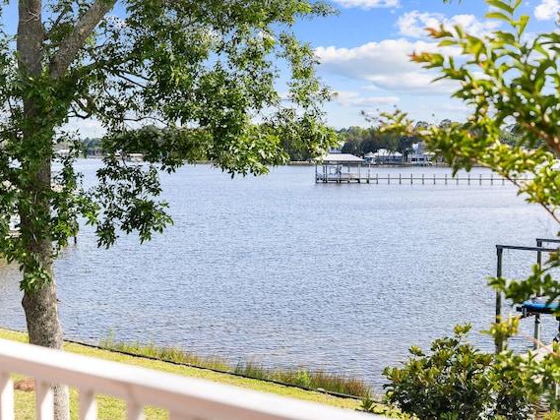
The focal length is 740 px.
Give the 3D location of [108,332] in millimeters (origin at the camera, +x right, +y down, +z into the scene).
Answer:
(-4179, 3003, 17984)

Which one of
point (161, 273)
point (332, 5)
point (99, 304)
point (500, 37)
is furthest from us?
point (161, 273)

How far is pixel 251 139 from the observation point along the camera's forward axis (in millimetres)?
7166

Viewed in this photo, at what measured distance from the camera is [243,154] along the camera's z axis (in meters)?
6.97

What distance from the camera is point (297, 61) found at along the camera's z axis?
8483mm

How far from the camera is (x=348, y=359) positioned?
1579 cm

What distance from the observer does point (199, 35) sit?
7581mm

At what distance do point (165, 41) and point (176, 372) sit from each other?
6.44m

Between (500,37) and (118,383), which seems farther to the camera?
(500,37)

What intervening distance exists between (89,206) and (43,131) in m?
0.79

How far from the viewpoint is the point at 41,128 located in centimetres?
669

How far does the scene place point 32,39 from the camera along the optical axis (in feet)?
25.5

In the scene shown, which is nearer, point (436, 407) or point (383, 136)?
point (383, 136)

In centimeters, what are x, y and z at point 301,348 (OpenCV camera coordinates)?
(49, 317, 1679)

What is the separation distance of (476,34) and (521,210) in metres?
63.1

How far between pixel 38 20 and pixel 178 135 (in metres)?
2.02

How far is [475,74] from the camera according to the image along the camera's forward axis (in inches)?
79.4

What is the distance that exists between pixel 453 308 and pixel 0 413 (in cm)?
2097

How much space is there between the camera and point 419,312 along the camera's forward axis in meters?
21.4

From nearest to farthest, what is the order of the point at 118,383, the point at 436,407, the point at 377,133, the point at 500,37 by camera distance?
the point at 118,383
the point at 500,37
the point at 377,133
the point at 436,407

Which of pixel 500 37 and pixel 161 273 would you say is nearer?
pixel 500 37

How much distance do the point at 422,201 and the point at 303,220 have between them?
22.1 m

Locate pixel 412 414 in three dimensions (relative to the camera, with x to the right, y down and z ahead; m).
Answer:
(1.06, 1.63, 5.84)
